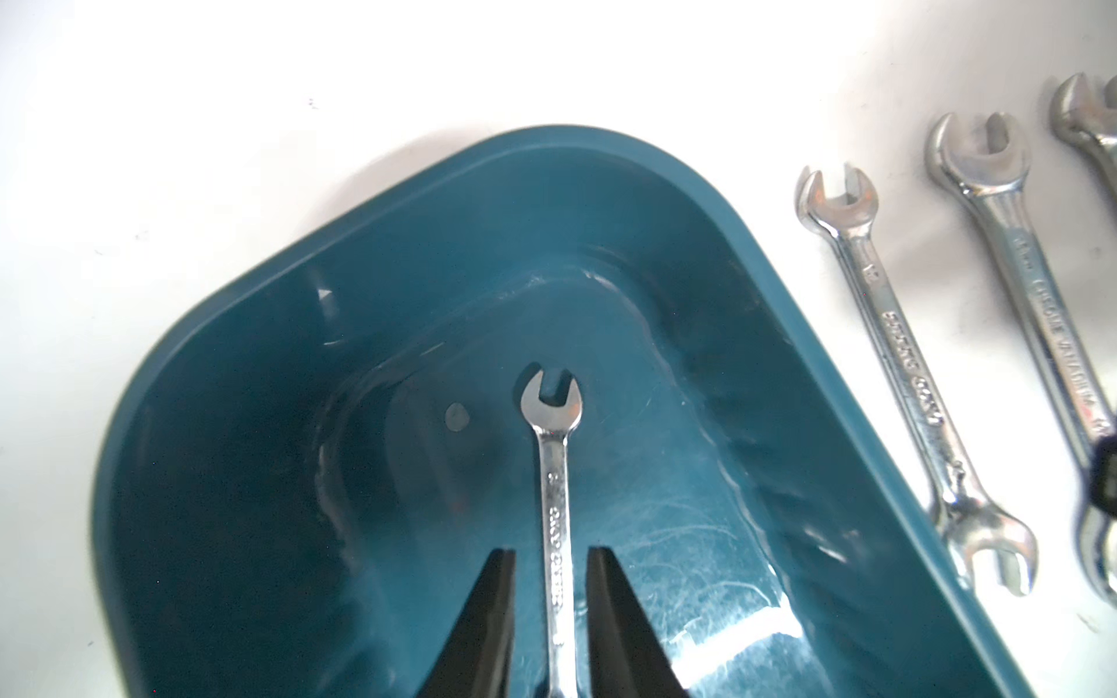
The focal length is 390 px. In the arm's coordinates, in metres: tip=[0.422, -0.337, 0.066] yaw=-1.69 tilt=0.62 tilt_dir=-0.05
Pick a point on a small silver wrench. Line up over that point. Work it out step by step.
Small silver wrench: pixel (552, 472)
Going straight down, the gripper lands at: (559, 515)
Gap right in the picture ≈ -0.003 m
Gap up in the picture ≈ 0.013 m
Picture right, in the arm's axes = (cos(yaw), sin(yaw)) = (cos(-1.69), sin(-1.69)) = (-0.119, -0.993)
Picture up, in the arm's axes = (-sin(yaw), cos(yaw)) = (0.993, -0.119)
Move = gap right · picture right + gap up · picture up = -0.003 · (-0.119, -0.993) + 0.013 · (0.993, -0.119) = (0.013, 0.001) m
Goal = tip + move = (0.422, -0.337) + (0.013, 0.001) = (0.435, -0.336) m
Length of the move = √(0.013² + 0.001²) = 0.013 m
Already lined up (within 0.02 m)? 0.013 < 0.02, so yes
